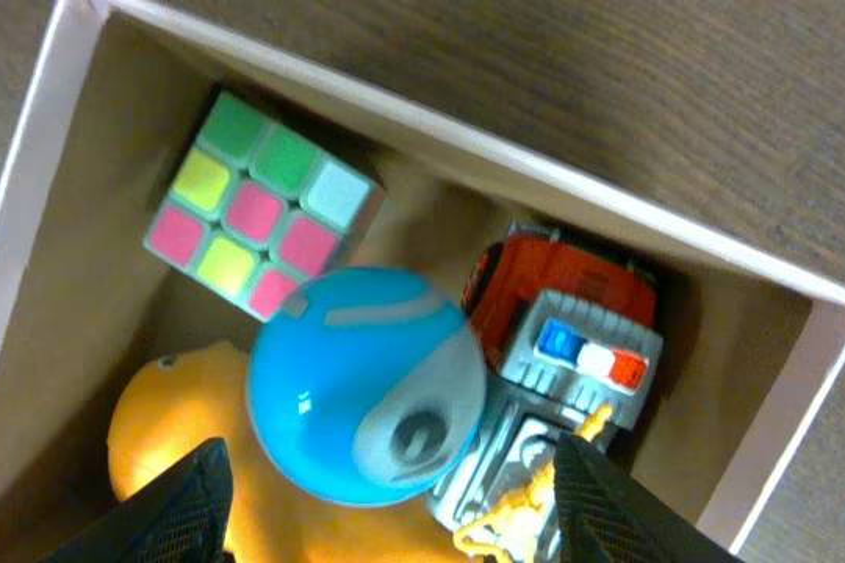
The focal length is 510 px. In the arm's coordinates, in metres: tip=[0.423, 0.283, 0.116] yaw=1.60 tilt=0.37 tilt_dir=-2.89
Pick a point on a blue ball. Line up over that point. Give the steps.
Blue ball: pixel (368, 360)
Spot straight below the gripper: (386, 423)
Gap right in the picture: about -0.005 m
Gap up in the picture: about 0.014 m
Picture right, in the arm's axes = (cos(yaw), sin(yaw)) = (cos(1.60), sin(1.60)) = (-0.029, 1.000)
Picture up, in the arm's axes = (-sin(yaw), cos(yaw)) = (-1.000, -0.029)
Move = gap right * picture right + gap up * picture up = -0.005 * (-0.029, 1.000) + 0.014 * (-1.000, -0.029) = (-0.014, -0.005) m
Goal = tip + move = (0.423, 0.283) + (-0.014, -0.005) = (0.409, 0.278) m
Distance to move = sqrt((-0.014)^2 + (-0.005)^2) = 0.015 m
Lined up already (within 0.02 m)? 0.015 < 0.02, so yes
